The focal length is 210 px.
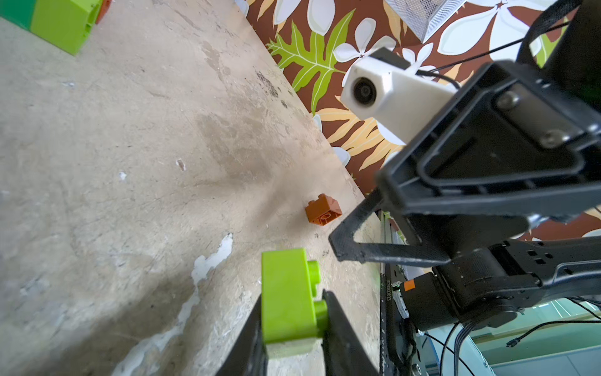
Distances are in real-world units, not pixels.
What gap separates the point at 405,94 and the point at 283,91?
1.171 feet

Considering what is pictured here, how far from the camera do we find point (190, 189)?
149mm

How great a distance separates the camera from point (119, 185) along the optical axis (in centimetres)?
11.5

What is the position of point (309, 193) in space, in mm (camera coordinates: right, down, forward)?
(16, 12, 297)

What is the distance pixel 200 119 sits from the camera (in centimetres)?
19.6

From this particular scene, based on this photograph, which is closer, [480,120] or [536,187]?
[536,187]

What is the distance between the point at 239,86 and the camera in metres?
0.300

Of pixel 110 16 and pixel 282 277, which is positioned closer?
pixel 282 277

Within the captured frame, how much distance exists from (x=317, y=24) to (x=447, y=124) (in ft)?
1.959

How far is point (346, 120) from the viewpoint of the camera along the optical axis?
58.2 centimetres

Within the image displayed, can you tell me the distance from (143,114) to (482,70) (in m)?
0.200

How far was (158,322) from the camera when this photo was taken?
0.098 metres

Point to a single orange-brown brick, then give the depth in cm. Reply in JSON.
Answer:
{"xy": [323, 213], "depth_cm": 24.6}

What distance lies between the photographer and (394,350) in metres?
0.239

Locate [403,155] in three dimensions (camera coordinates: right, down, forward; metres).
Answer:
(0.040, -0.010, 0.080)

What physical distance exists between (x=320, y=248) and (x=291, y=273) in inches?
6.54

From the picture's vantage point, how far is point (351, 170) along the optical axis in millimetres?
609

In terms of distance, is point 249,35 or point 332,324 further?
point 249,35
